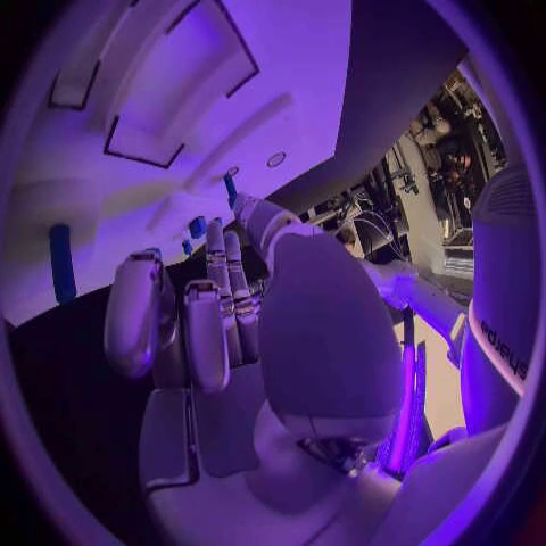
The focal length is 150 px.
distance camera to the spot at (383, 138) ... 20.0 cm
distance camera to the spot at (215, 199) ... 16.8 cm
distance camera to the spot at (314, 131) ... 13.3 cm
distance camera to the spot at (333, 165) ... 25.4 cm
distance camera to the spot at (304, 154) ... 17.1 cm
